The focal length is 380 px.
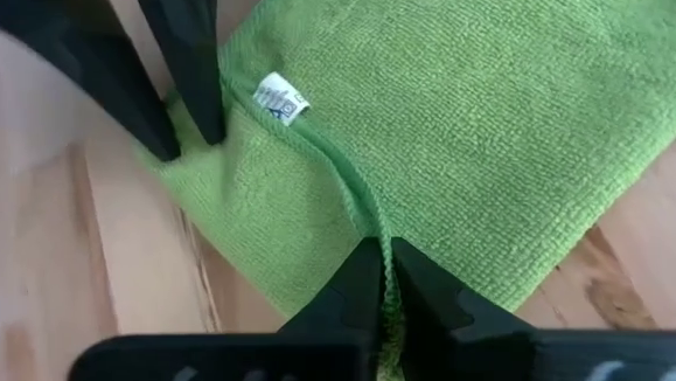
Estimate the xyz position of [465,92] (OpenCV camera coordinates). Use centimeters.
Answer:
(4.4, -3.4, 12.9)

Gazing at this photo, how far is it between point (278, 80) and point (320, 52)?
2.0cm

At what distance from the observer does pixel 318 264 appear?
129 mm

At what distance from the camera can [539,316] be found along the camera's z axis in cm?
11.3

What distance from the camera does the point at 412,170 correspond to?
0.13m

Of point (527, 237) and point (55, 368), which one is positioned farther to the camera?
point (55, 368)

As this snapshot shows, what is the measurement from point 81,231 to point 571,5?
215mm

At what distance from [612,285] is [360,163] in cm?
8.6

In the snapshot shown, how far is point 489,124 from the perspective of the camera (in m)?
0.12

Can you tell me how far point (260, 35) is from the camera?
155 millimetres

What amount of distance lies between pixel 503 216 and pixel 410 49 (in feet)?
0.23

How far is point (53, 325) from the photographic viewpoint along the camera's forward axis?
163 millimetres

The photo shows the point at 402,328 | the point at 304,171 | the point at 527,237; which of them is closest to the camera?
the point at 402,328

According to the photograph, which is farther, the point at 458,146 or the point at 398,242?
the point at 458,146

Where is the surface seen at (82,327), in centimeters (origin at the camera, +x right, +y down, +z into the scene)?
(-10.7, 5.7, 15.9)

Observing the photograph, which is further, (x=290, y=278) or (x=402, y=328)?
(x=290, y=278)

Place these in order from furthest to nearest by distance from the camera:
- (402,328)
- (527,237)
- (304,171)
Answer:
(304,171) > (527,237) > (402,328)

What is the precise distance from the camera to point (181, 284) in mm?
150

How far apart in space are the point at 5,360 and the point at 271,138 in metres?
0.15

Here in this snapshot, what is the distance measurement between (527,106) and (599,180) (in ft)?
0.10

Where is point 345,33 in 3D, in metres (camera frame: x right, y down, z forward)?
(0.003, -0.061, 0.146)

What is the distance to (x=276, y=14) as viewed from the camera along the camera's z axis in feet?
0.51

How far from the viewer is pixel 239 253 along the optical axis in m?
0.14
